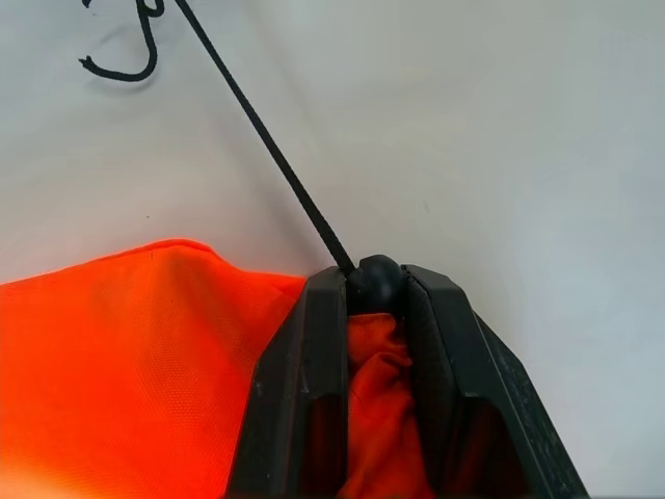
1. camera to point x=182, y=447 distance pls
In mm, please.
roughly 83 mm
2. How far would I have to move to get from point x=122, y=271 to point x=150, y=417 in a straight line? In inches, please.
roughly 1.4 in
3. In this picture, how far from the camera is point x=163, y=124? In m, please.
roughly 0.122 m
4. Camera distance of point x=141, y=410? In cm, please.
roughly 8.6 cm
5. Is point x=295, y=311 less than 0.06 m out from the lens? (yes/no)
no
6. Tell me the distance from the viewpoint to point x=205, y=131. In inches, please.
roughly 4.7 in
